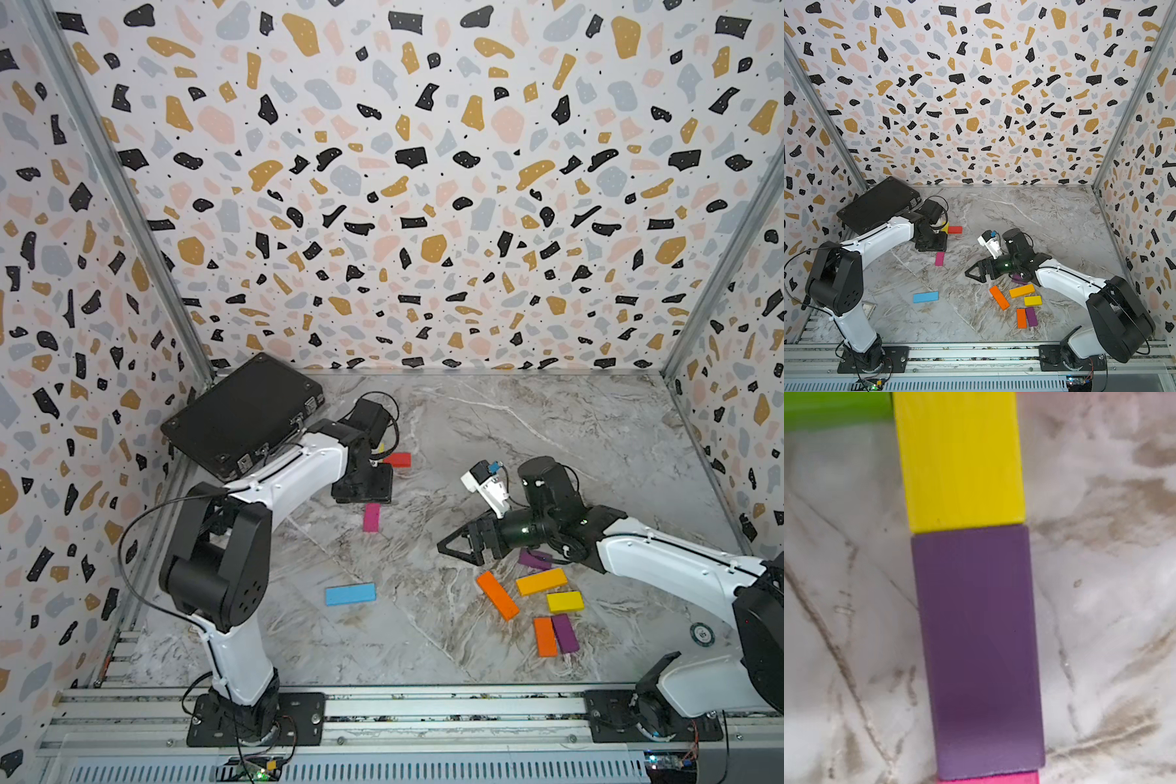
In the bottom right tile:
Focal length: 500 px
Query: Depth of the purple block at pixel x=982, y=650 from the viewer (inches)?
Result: 5.2 inches
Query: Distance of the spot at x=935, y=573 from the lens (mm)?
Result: 131 millimeters
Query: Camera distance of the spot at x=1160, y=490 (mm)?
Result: 144 millimeters
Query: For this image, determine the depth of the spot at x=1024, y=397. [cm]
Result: 14.4 centimeters
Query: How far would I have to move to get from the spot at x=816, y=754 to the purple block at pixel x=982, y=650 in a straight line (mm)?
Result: 58 millimeters
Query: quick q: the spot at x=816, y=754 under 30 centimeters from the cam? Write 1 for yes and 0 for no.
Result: 1
